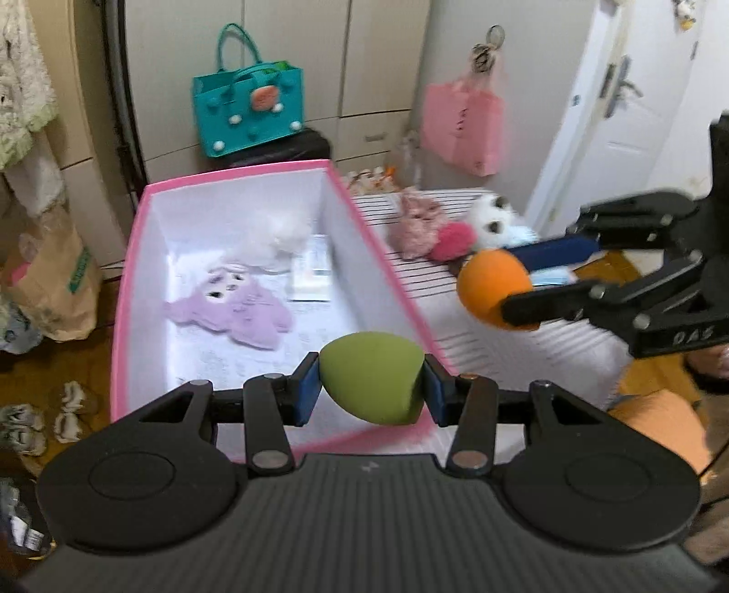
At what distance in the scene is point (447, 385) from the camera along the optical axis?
115 mm

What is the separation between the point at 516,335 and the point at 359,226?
0.721ft

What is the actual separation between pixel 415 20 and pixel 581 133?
2.345 ft

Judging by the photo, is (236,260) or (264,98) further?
(264,98)

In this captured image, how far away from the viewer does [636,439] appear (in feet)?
0.170

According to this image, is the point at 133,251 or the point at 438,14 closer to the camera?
the point at 133,251

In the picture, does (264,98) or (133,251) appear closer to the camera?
(133,251)

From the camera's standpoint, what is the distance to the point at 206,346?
11.71 inches

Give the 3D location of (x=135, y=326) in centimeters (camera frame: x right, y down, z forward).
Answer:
(-17.1, 3.3, 20.7)

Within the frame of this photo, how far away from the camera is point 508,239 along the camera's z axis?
436mm

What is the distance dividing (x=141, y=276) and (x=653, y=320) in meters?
0.339

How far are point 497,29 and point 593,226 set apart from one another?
1028 mm

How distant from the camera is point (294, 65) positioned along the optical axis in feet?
2.932

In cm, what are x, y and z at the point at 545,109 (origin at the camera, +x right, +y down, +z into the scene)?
(50.8, -49.2, 78.6)

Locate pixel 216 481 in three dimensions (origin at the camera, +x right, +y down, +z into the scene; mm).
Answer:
(-27, 35, 48)

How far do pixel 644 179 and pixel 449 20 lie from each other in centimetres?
117.2

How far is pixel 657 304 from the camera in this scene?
0.355 feet

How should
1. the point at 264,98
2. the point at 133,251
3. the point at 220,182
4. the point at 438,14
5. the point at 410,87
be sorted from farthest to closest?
the point at 410,87, the point at 438,14, the point at 264,98, the point at 220,182, the point at 133,251

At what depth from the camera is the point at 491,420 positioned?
77 mm

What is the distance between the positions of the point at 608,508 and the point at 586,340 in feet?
1.356

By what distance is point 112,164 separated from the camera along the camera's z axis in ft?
2.961

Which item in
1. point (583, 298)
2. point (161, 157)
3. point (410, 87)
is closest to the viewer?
point (583, 298)

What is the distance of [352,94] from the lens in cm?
109.2
